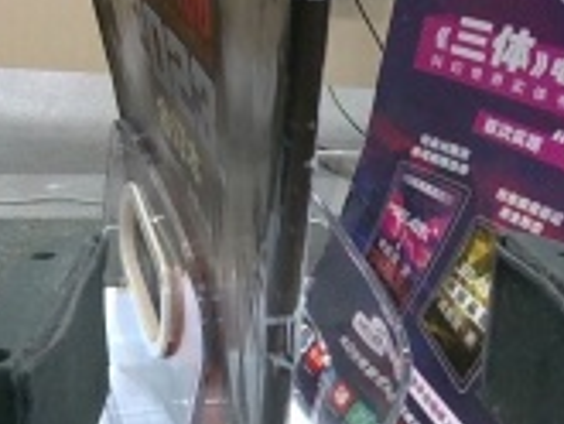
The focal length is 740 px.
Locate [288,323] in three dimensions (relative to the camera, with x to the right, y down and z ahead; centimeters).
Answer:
(0.1, 1.7, 11.6)

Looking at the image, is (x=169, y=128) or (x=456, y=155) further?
(x=456, y=155)

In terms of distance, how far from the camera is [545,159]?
0.288 meters

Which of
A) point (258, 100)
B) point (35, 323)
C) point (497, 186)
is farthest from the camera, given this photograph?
point (497, 186)

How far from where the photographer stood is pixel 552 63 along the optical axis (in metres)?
0.280

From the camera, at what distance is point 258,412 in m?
0.137

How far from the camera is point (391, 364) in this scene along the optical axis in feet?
0.909

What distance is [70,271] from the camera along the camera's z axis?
3.53 inches

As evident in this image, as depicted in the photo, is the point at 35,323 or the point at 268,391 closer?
the point at 35,323

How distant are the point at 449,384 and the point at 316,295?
69mm

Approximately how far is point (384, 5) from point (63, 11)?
710 millimetres

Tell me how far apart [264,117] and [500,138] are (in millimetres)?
216

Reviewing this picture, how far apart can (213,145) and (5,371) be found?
10.2 cm

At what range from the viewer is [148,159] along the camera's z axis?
269 mm

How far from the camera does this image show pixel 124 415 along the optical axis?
32.8 centimetres

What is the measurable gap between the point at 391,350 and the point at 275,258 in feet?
0.573

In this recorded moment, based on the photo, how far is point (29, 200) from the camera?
5.523ft

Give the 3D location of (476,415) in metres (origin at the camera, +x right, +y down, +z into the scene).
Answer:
(0.079, 0.083, 0.306)

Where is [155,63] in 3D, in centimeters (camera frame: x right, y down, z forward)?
(-3.6, -4.2, 20.9)

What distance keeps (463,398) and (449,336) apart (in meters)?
0.026

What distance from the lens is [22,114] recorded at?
204.7cm

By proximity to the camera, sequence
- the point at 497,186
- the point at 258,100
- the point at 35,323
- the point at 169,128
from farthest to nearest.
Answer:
the point at 497,186, the point at 169,128, the point at 258,100, the point at 35,323
